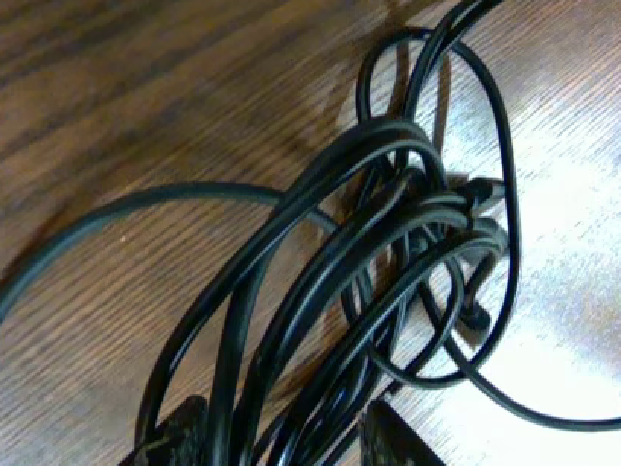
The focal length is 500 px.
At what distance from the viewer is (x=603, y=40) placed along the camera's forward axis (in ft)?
0.584

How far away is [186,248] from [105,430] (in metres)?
0.052

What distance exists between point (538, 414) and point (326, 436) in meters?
0.117

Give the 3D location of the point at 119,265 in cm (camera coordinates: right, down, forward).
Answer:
(-4.6, 0.8, 11.7)

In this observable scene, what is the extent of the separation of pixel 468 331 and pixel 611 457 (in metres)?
0.153

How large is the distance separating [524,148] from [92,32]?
0.454 ft

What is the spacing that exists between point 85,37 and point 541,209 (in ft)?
0.519

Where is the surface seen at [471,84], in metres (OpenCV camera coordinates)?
(0.049, -0.046, 0.154)

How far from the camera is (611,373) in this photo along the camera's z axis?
0.780ft

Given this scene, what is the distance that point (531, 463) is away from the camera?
0.224 m

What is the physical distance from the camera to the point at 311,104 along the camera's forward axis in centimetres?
13.1

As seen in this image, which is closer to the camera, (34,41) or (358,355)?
(34,41)

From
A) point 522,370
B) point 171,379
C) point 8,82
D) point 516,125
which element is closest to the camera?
point 8,82

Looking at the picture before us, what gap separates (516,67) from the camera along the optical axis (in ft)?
0.529

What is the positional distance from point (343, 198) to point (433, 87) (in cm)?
4.4

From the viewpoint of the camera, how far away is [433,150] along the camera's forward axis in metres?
0.132

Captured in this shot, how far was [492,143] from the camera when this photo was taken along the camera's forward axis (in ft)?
0.540

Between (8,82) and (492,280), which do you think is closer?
(8,82)

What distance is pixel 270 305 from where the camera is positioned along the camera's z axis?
13.7 centimetres

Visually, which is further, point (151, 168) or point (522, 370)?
point (522, 370)

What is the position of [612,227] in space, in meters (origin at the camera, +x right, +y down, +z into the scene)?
(0.126, -0.002, 0.208)

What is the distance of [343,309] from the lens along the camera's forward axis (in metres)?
0.152

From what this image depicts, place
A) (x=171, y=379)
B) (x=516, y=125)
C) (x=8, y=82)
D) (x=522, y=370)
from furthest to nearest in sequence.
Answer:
(x=522, y=370)
(x=516, y=125)
(x=171, y=379)
(x=8, y=82)
